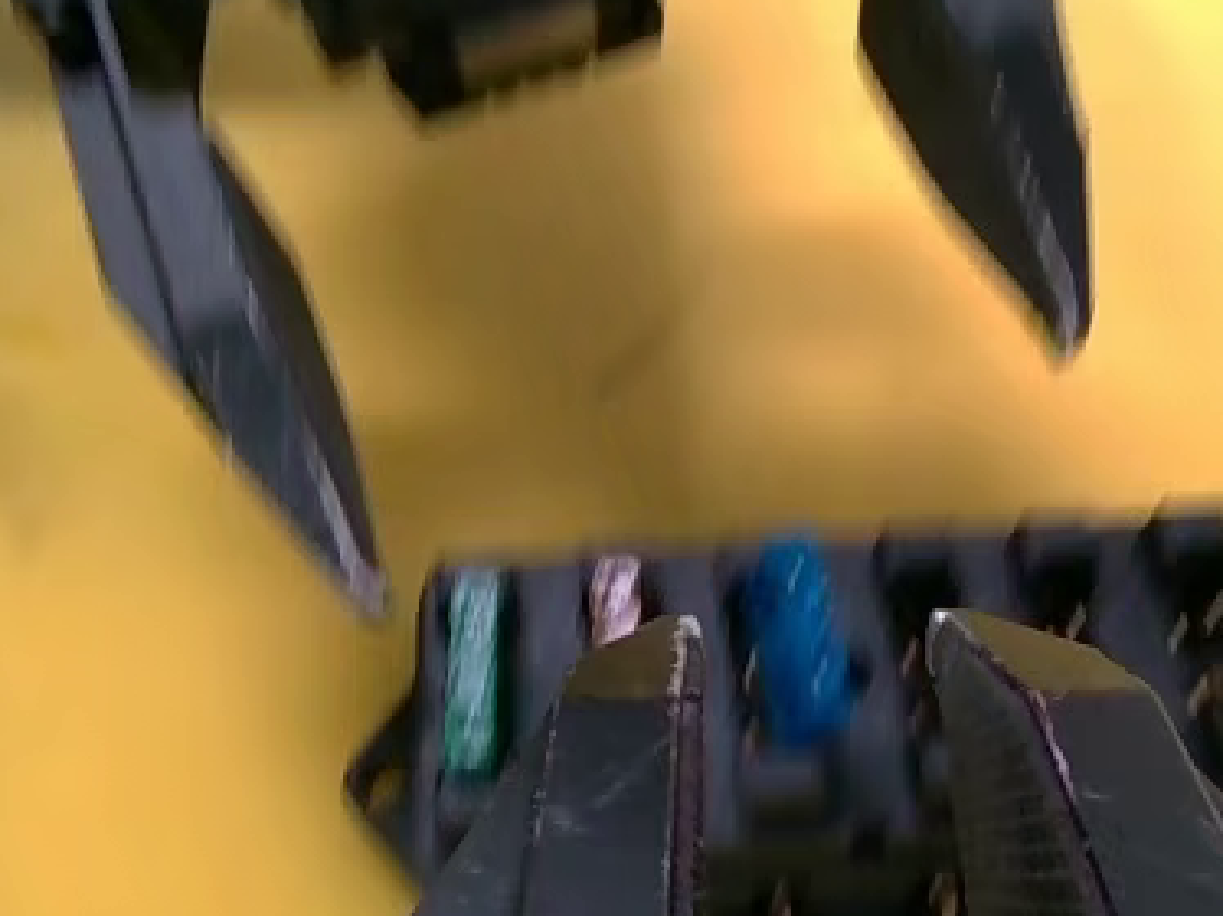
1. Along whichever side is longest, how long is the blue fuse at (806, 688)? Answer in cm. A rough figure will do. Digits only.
2
